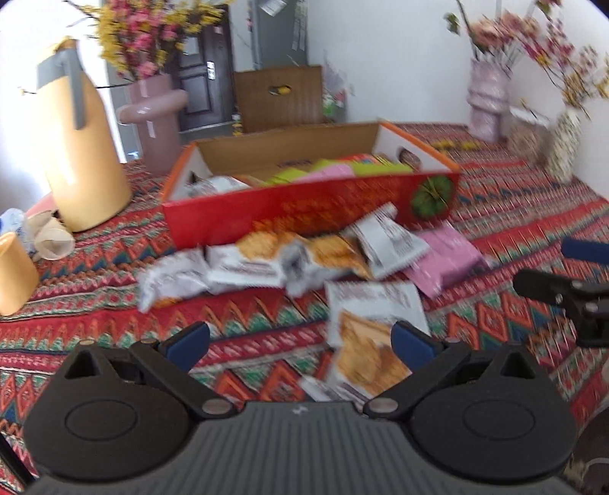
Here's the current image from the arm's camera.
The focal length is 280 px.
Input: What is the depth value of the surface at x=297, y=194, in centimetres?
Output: 25.9 centimetres
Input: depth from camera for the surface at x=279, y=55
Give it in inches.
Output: 98.4 inches
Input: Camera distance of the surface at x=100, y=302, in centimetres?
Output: 23.7 centimetres
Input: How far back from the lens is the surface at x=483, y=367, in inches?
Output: 3.0 inches
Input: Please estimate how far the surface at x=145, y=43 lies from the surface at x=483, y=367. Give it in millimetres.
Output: 536 millimetres
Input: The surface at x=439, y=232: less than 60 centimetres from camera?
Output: yes
